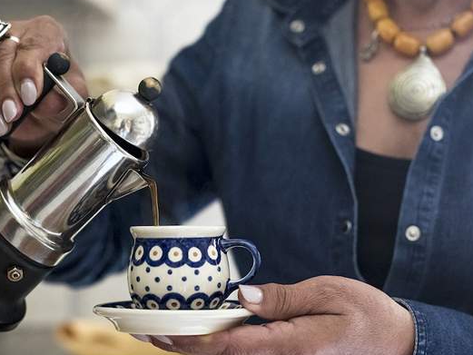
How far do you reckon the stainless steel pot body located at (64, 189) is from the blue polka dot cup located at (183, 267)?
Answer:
10.9cm
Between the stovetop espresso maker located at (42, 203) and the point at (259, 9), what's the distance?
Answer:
39.2cm
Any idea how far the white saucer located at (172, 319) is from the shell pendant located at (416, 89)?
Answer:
34.8cm
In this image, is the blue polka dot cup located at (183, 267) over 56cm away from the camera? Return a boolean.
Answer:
true
